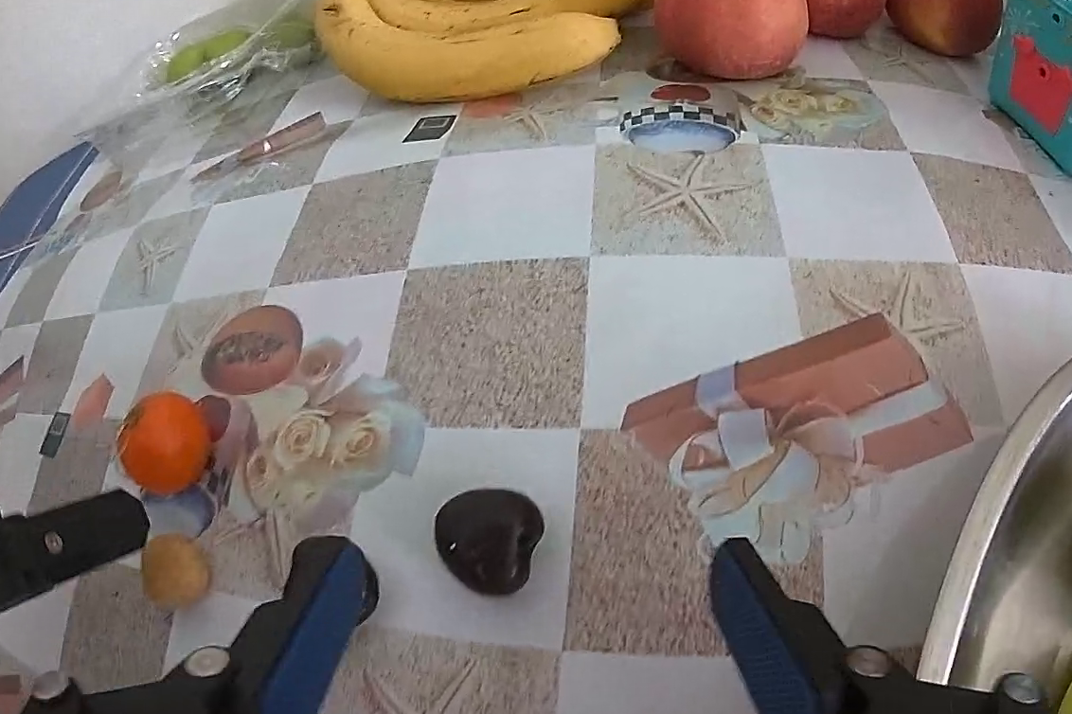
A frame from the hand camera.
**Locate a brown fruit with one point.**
[176, 567]

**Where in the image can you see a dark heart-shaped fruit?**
[491, 540]

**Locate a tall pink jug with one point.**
not found

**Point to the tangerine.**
[164, 443]

